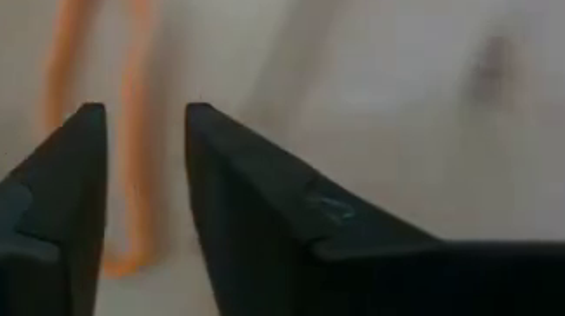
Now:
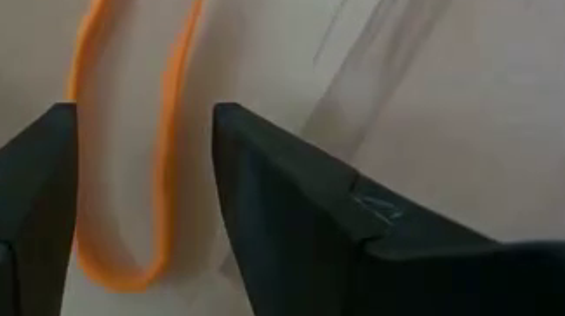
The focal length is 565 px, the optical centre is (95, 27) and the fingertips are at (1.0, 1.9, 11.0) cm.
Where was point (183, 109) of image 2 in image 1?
[143, 119]
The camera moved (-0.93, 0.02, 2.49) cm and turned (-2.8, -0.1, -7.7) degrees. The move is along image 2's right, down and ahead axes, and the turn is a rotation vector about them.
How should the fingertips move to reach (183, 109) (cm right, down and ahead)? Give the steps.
Match in image 1: (143, 119)
Lens distortion: small
With the camera's turn undone = (143, 119) rotated by (2.8, 0.1, 7.7) degrees = (133, 97)
Shift in x = 133 − 183 = -50 px
Pixels from centre = 133 − 95 = 38 px
Depth = (focal length × move right − pixels from centre × move ahead) ÷ shift = (565 × (-0.93) − 38 × 2.49) ÷ (-50) = (-525.45 − 94.62) ÷ (-50) = -620.07 ÷ (-50) = 12.4 cm
Right of the camera = (x − centre x) × depth ÷ focal length = (183 − 95) × 12.4 ÷ 565 = 1.9 cm
Down from the camera = (y − centre y) × depth ÷ focal length = (109 − 27) × 12.4 ÷ 565 = 1.8 cm
Offset = (right, down, depth) − fingertips = (1.9, 1.8, 12.4) − (1.0, 1.9, 11.0) = (0.9, -0.1, 1.4) cm
Is that point where the fingertips would close? maybe
